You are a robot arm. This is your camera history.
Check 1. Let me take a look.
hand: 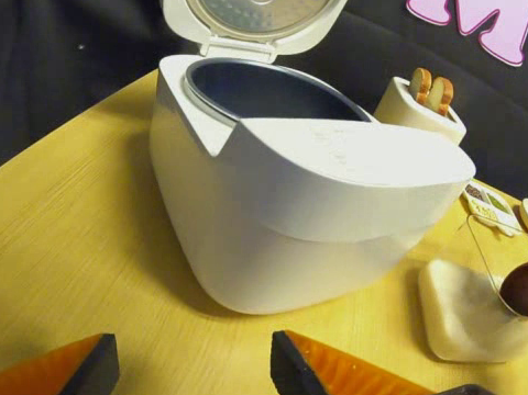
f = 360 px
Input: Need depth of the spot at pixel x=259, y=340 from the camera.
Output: About 0.290 metres.
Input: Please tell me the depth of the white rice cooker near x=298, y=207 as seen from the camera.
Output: It's roughly 0.189 metres from the lens.
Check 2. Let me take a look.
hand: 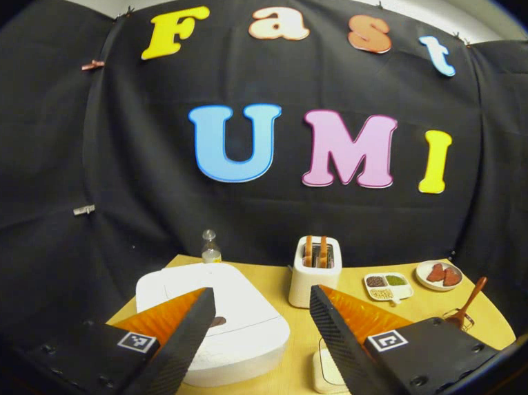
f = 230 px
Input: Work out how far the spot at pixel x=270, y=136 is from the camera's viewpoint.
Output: I'd say 0.734 metres.
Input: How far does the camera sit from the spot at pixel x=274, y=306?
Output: Close to 0.557 metres.
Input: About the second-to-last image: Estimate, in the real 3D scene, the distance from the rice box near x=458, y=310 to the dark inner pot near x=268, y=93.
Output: I'd say 0.372 metres.
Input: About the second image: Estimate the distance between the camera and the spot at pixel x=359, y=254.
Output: Somewhere near 0.798 metres.
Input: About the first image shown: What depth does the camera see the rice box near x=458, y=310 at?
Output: Roughly 0.334 metres.
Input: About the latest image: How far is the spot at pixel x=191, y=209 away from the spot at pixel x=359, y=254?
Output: About 0.686 metres.
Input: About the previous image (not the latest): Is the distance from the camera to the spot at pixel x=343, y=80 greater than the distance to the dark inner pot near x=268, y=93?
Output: Yes.
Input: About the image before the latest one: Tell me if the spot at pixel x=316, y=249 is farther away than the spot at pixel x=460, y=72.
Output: No.
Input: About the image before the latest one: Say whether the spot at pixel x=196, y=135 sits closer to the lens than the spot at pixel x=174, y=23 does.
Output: Yes.
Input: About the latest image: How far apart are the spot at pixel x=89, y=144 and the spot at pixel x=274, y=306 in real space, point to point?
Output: ~0.979 metres
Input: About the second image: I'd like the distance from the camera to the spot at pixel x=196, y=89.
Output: The depth is 0.701 metres.
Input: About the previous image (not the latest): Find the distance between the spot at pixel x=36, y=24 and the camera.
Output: The spot at pixel x=36, y=24 sits about 0.608 metres away.
